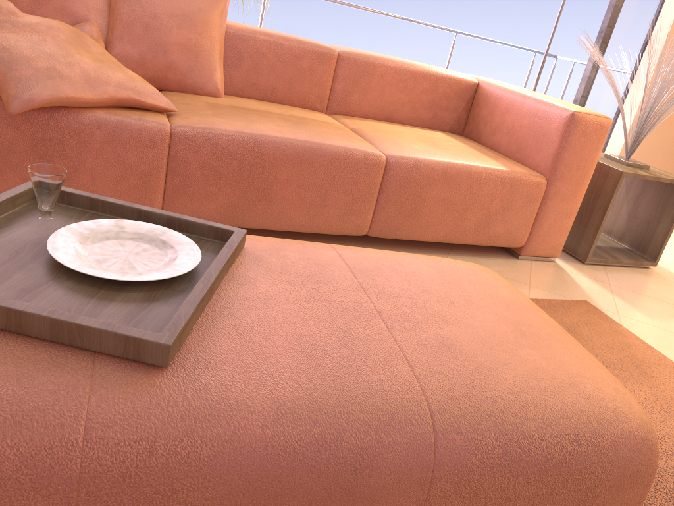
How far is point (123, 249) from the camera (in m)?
0.958
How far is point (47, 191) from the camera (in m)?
0.992
